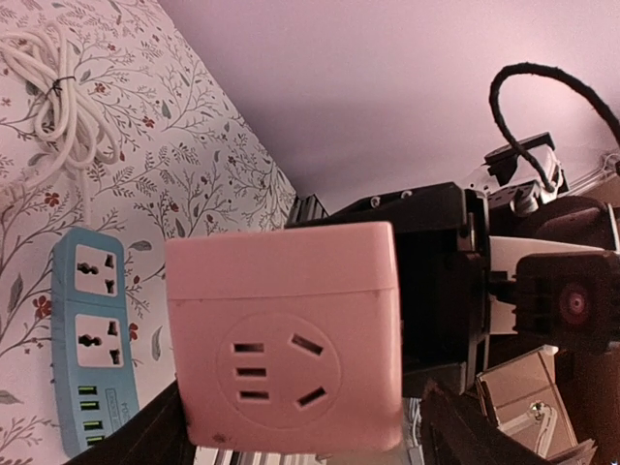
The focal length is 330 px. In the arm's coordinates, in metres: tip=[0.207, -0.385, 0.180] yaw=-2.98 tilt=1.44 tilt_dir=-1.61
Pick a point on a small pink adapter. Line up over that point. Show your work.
Small pink adapter: at (285, 317)
Spot straight below the gripper: (99, 426)
Error right in the image ≈ -0.035 m (as if seen from straight overhead; perspective puts the point's pixel right of the landing spot)
Error up in the image ≈ 0.005 m
Image right, in the arm's axes = (cos(yaw), sin(yaw)) = (cos(-2.98), sin(-2.98)) = (-0.987, -0.161)
Image up, in the arm's axes = (-sin(yaw), cos(yaw)) = (0.161, -0.987)
Move = error right × image right + error up × image up = -0.035 × (-0.987, -0.161) + 0.005 × (0.161, -0.987) = (0.035, 0.001) m
Target = tip + move = (0.207, -0.385) + (0.035, 0.001) = (0.242, -0.384) m
Distance to move = √(0.035² + 0.001²) = 0.035 m
Already lined up (within 0.02 m)? 0.035 ≥ 0.02, so no
